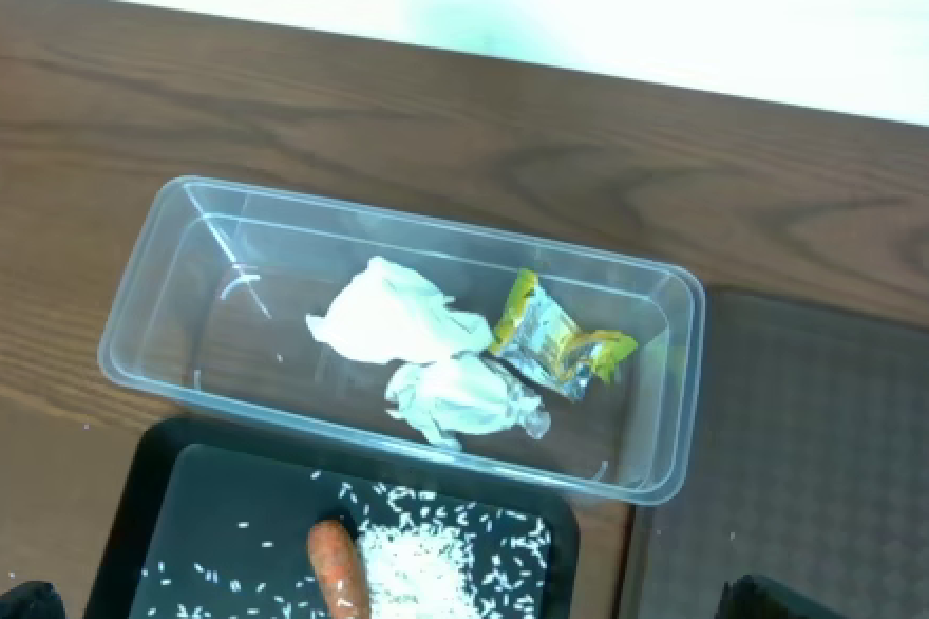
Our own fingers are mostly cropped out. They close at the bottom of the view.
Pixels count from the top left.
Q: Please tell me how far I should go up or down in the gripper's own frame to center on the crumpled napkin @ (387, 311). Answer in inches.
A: down: 3in
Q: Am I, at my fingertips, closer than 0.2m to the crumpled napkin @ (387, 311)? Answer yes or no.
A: no
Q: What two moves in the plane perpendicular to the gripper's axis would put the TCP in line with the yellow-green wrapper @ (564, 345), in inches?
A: right: 4in / down: 4in
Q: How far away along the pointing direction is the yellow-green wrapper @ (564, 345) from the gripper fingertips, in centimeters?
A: 33cm
